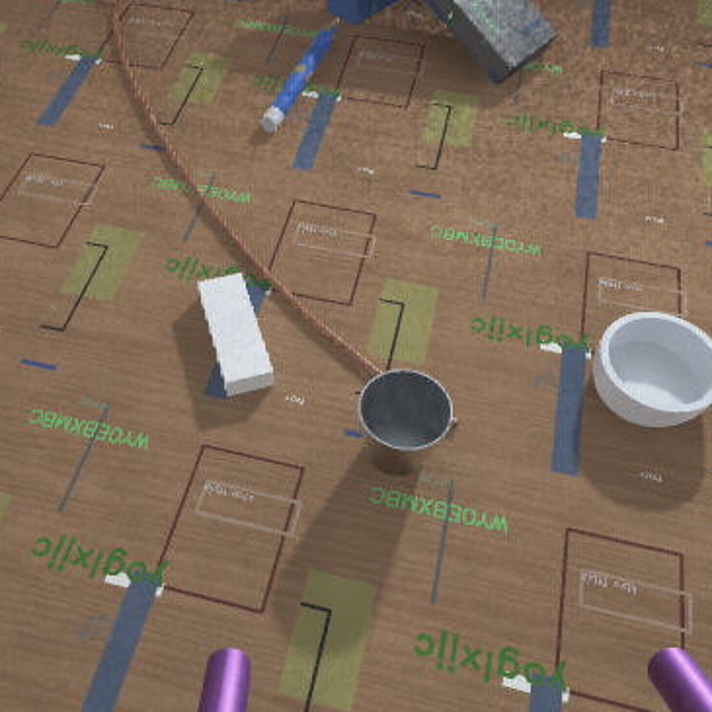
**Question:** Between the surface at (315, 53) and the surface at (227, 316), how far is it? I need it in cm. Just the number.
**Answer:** 27.0

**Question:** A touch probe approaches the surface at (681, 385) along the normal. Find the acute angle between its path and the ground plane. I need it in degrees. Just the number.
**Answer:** 90

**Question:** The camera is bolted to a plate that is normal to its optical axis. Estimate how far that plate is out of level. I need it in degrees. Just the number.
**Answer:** 36

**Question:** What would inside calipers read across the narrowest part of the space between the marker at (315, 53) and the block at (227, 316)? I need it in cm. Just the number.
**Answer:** 14.9

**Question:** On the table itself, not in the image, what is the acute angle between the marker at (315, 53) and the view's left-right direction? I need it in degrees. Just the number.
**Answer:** 70

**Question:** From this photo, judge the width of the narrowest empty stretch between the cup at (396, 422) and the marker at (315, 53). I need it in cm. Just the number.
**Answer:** 25.5

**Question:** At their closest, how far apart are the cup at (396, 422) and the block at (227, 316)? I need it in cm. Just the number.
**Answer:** 6.1

